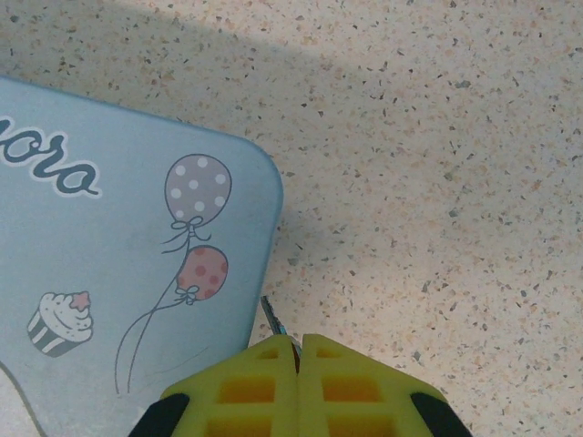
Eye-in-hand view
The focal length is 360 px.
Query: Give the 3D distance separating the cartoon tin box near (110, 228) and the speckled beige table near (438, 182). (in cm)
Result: 13.9 centimetres.
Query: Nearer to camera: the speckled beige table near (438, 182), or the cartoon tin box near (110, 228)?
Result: The cartoon tin box.
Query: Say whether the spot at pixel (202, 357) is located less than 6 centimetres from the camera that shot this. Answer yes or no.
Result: No.
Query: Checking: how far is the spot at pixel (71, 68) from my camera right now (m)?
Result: 0.155 metres.
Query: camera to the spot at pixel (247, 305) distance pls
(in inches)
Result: 3.4 inches.
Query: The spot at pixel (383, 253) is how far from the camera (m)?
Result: 0.163 metres.
